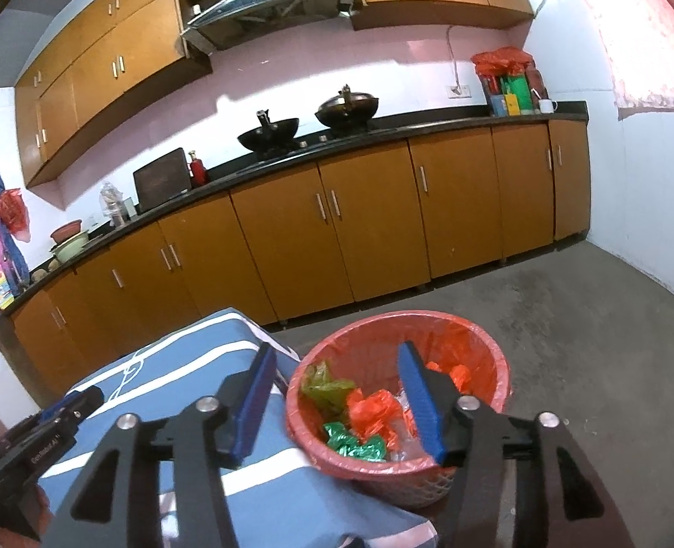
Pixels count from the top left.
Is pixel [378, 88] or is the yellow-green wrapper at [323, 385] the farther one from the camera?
Pixel [378, 88]
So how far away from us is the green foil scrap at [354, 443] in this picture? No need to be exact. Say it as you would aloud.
Thirty-two centimetres
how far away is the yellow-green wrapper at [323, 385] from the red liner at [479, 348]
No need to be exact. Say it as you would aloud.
Twenty-two centimetres
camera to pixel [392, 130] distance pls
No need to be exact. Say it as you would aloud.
One hundred six centimetres
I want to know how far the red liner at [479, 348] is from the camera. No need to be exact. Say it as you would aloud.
Thirty-four centimetres
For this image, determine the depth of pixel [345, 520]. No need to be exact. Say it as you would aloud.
Nineteen centimetres
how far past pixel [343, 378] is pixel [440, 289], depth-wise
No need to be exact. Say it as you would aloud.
Ninety centimetres
